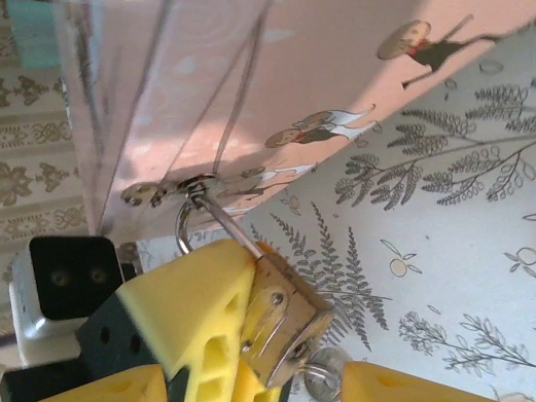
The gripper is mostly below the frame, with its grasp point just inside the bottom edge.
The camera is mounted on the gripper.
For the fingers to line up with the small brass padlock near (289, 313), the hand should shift 0.010 m right.
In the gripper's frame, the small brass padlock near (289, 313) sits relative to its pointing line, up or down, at 0.007 m up.
